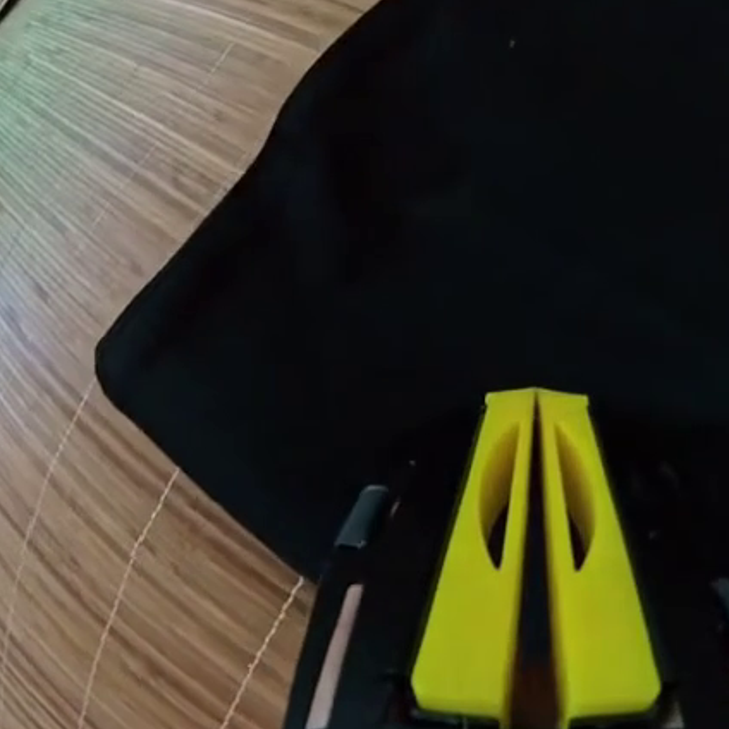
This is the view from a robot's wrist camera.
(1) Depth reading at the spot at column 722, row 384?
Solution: approx. 14.1 centimetres
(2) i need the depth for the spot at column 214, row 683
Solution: approx. 19.0 centimetres
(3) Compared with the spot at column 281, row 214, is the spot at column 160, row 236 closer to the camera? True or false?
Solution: false
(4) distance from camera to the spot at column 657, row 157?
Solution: approx. 15.8 centimetres
